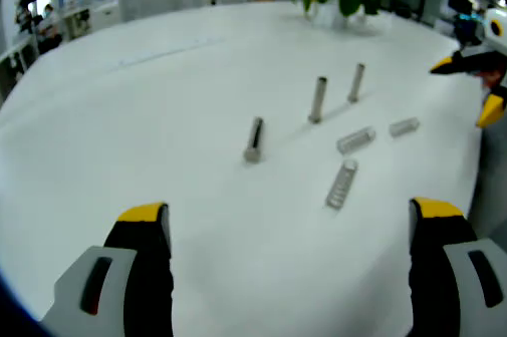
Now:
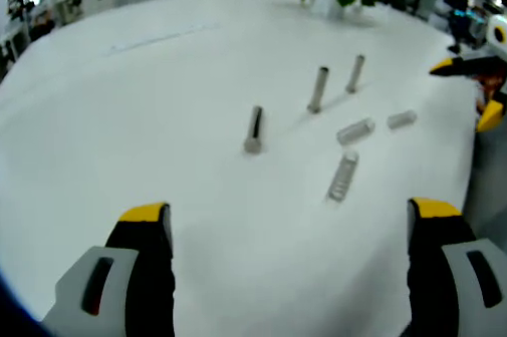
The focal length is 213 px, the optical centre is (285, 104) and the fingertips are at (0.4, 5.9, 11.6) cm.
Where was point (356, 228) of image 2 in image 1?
[355, 235]
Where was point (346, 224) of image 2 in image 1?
[345, 231]
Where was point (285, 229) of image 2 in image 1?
[282, 235]
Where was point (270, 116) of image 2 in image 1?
[270, 127]
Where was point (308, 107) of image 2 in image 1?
[309, 118]
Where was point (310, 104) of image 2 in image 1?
[311, 115]
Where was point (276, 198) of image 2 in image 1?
[274, 205]
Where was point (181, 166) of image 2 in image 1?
[182, 175]
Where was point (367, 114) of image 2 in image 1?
[368, 123]
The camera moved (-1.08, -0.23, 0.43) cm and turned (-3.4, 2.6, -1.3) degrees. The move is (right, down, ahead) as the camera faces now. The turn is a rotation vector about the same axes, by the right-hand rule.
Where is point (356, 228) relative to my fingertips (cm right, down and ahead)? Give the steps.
Match in image 1: (355, 235)
Lens distortion: too large to triangulate
Depth by eye ≈ 14.4 cm
Right of the camera ≈ 5.8 cm
Down from the camera ≈ 9.9 cm
From the fingertips = (right, down, depth) - fingertips = (5.8, 9.9, 14.4) - (0.4, 5.9, 11.6) = (5.4, 4.0, 2.8) cm
Between the fingers? no
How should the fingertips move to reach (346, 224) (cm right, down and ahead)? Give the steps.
Match in image 1: (345, 231)
Lens distortion: large, but it has little effect on this depth
With the camera's turn undone = (345, 231) rotated by (3.4, -2.6, 1.3) degrees = (330, 214)
Parallax in x = 330 - 346 = -16 px
Pixels from centre = 330 - 285 = 45 px
Depth = (focal length · move right - pixels from centre · move ahead) / parallax = (213 · (-1.08) - 45 · 0.43) / (-16) = (-230.04 - 19.35) / (-16) = -249.39 / (-16) = 15.6 cm
Right of the camera ≈ 5.3 cm
Down from the camera ≈ 10.2 cm
From the fingertips = (right, down, depth) - fingertips = (5.3, 10.2, 15.6) - (0.4, 5.9, 11.6) = (4.9, 4.3, 4.0) cm
Between the fingers? no
